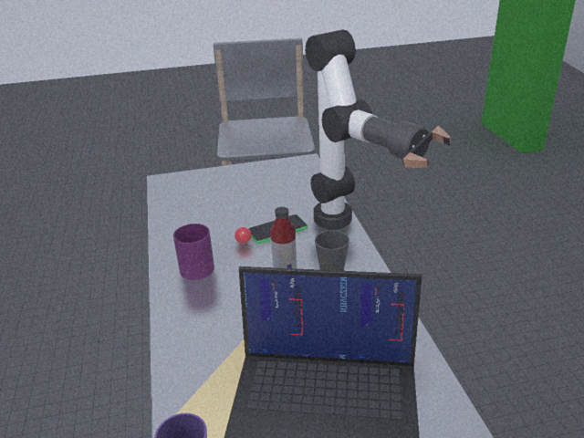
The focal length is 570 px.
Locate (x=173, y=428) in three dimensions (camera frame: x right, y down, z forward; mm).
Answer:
(-179, 318, 861)

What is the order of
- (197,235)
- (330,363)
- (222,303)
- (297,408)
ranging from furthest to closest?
(197,235) → (222,303) → (330,363) → (297,408)

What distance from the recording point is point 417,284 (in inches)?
38.20

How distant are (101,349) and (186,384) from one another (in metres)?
1.252

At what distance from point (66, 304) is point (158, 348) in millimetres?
1450

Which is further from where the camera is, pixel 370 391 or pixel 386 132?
pixel 386 132

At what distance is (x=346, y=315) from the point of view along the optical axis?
1.016 metres

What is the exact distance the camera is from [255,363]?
106.8 centimetres

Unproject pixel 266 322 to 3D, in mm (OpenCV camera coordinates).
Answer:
(-46, 191, 1045)

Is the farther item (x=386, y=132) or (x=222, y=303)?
(x=222, y=303)

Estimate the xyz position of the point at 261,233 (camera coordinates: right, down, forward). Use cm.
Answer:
(-7.8, 3.6, 145.8)

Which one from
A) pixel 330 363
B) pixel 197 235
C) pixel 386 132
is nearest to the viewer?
pixel 330 363

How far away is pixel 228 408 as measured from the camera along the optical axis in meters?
0.997

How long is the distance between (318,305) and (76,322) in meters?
1.608

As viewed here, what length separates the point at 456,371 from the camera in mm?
2003

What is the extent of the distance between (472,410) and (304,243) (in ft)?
1.954

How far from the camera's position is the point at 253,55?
268.3 centimetres

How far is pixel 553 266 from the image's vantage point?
8.174 feet

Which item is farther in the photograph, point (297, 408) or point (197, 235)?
point (197, 235)

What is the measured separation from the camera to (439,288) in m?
2.395

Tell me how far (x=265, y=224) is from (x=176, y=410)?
1.970 ft

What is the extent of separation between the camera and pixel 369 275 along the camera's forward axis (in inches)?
38.37

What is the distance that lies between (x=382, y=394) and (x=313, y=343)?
15.4 centimetres
